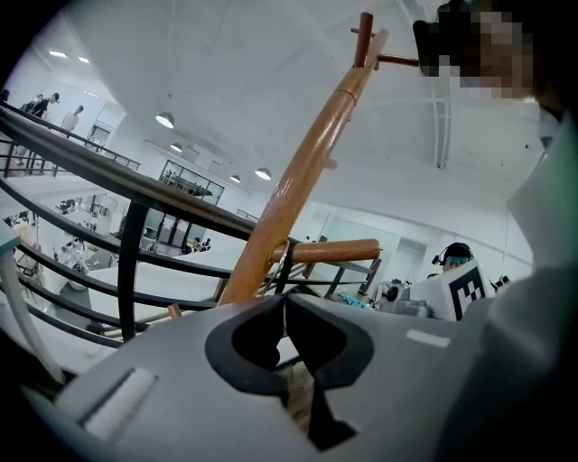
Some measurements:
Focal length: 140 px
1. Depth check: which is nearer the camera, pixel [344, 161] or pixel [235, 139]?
Pixel [344, 161]
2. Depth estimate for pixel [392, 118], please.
About 1.59 metres
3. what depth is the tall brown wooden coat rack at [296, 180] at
About 0.12 metres
